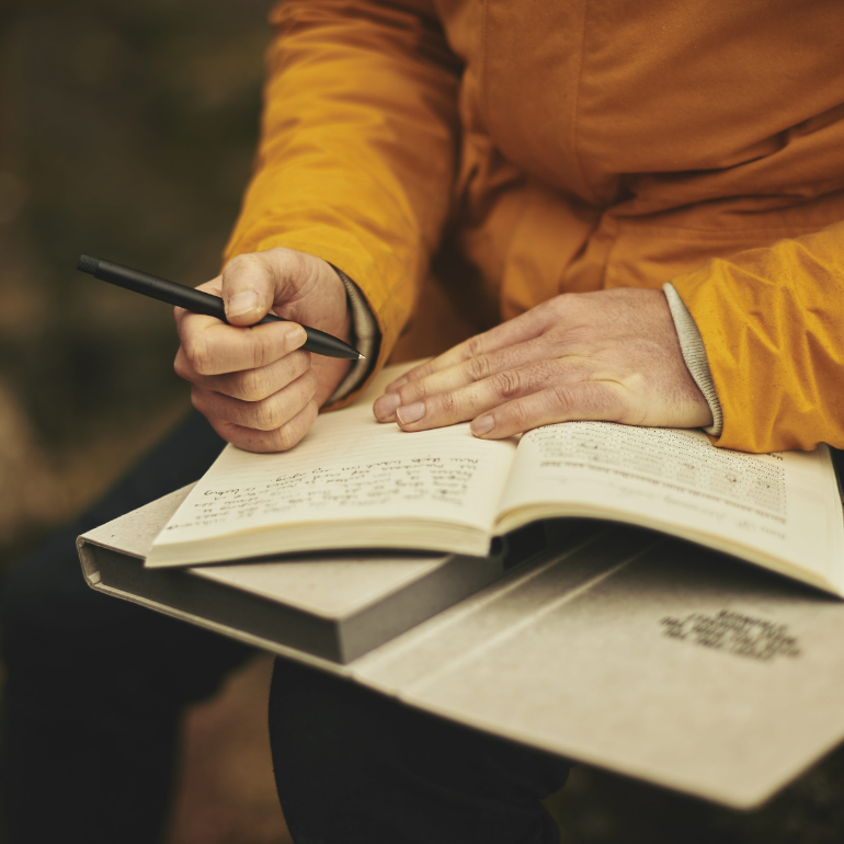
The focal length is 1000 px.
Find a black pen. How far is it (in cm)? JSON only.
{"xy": [201, 301], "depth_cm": 44.3}
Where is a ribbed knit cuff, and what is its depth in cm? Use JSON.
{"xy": [695, 356], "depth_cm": 43.3}
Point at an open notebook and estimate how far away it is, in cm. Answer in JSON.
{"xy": [510, 492], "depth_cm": 36.6}
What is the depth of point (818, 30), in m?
0.44
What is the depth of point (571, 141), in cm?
48.5
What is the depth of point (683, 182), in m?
0.49
